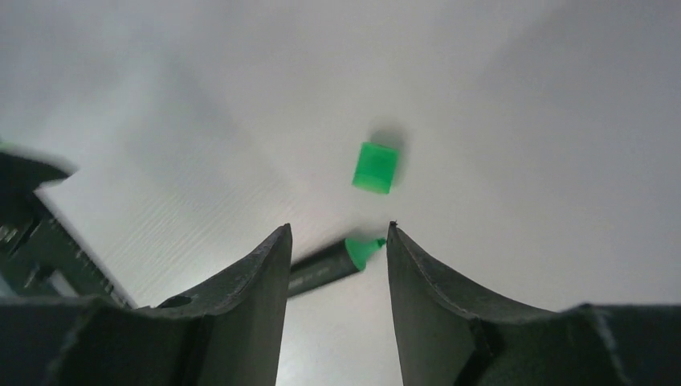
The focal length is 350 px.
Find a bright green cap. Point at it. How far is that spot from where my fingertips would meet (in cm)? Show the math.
Where the fingertips would meet: pixel (339, 232), depth ≈ 14.9 cm
Bright green cap: pixel (377, 164), depth ≈ 22.9 cm
Ahead = object depth - fingertip depth = 22.9 - 14.9 = 8.0 cm
Right of the fingertips ≈ 2.4 cm
Down from the fingertips ≈ -3.6 cm
Straight-line distance = √(ahead² + right² + down²) = √(8.0² + 2.4² + (-3.6)²) = 9.1 cm
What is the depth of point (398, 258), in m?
0.115
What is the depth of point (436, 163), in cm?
22.9
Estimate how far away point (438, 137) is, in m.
0.226
